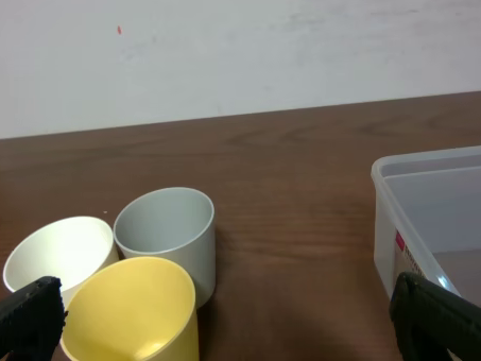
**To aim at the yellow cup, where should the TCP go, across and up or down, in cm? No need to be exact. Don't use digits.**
left: six centimetres, then down: thirteen centimetres

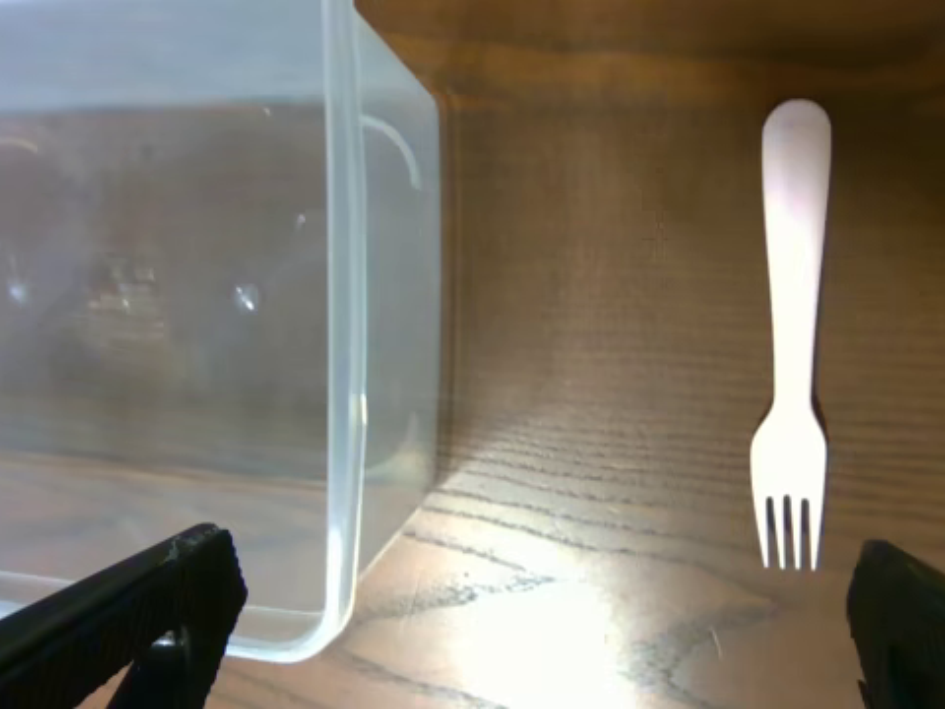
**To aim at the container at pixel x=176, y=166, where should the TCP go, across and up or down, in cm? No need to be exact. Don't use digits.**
left: fifteen centimetres, then up: three centimetres

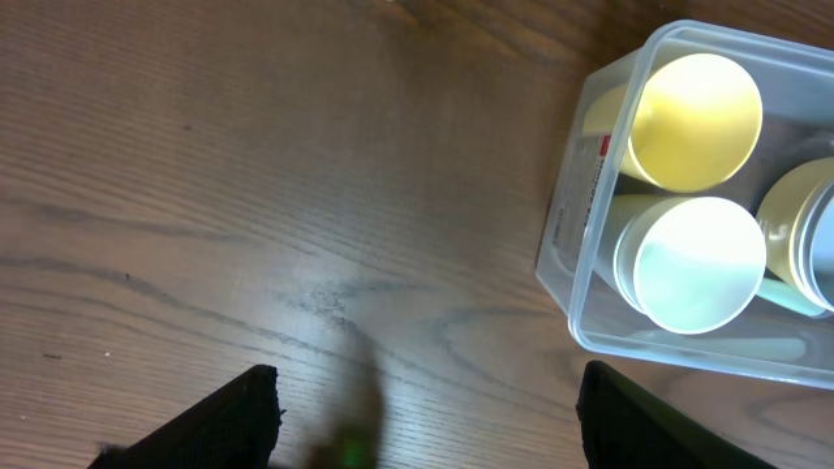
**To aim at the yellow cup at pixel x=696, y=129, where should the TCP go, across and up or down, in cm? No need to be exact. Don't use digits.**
right: eighteen centimetres, then up: one centimetre

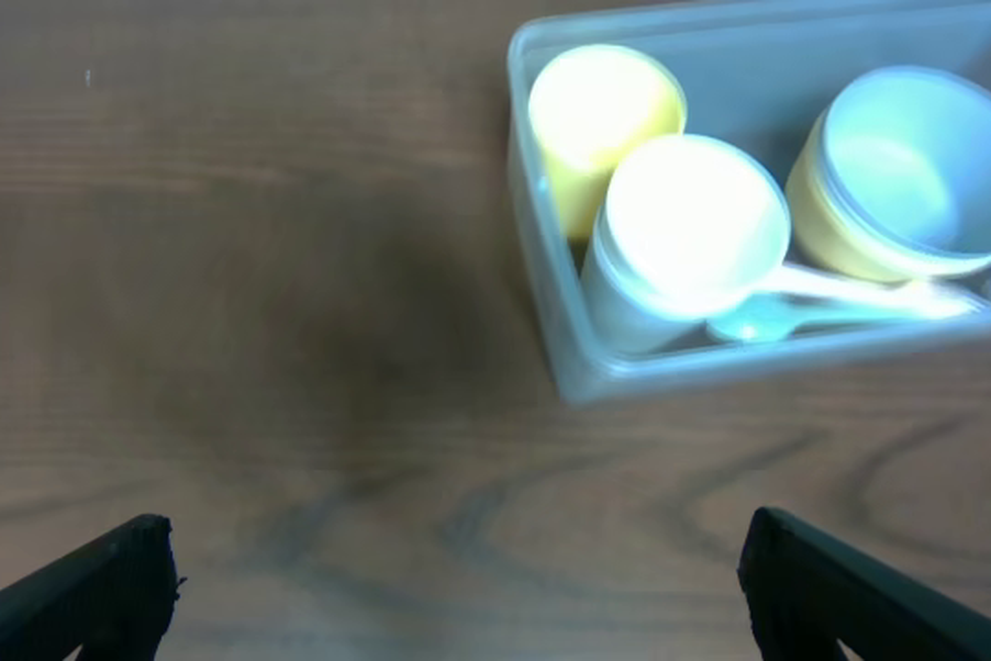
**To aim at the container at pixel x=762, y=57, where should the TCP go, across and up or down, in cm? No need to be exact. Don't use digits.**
right: eighteen centimetres, then up: six centimetres

